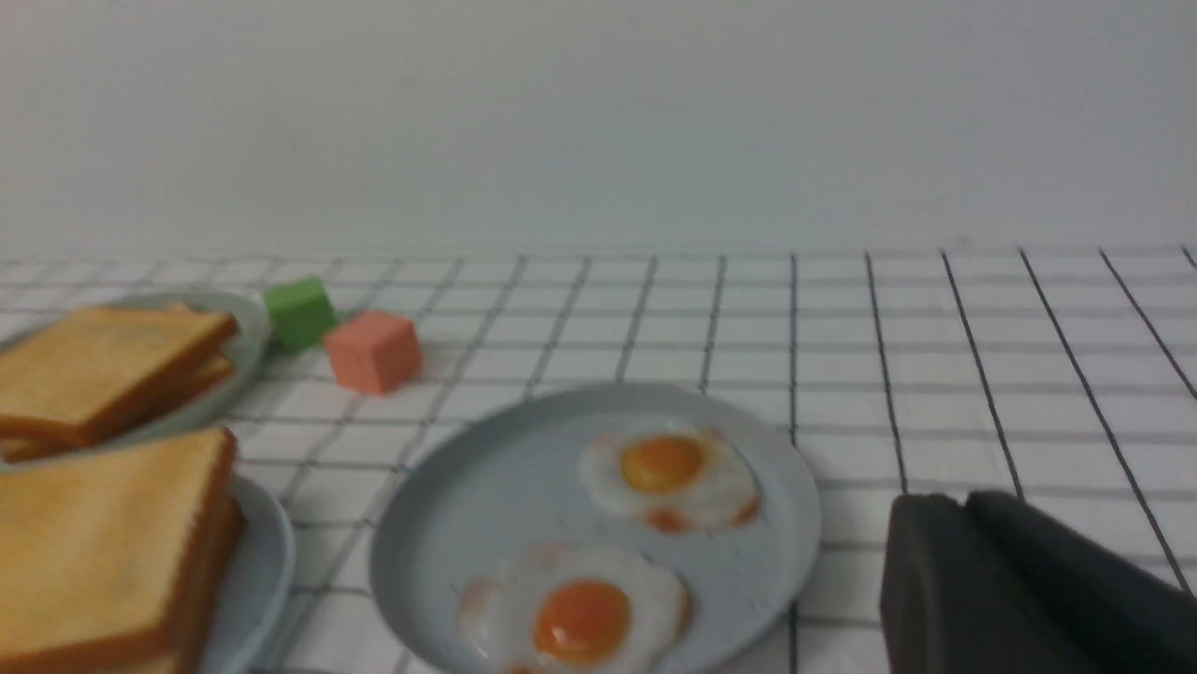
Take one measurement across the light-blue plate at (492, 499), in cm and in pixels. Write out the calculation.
Real span ≈ 18.4 cm
Edge pixels: (377, 529), (820, 529)
Span in pixels = 820 − 377 = 443 px
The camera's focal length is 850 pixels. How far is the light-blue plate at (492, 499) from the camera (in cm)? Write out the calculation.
Distance = focal length × real span / span in pixels = 850 × 18.4 / 443 = 35.3 cm
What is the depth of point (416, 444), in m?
0.438
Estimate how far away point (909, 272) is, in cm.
54.0
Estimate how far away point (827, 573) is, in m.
0.336
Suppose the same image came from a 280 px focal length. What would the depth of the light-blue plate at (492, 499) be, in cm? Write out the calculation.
Distance = focal length × real span / span in pixels = 280 × 18.4 / 443 = 11.6 cm
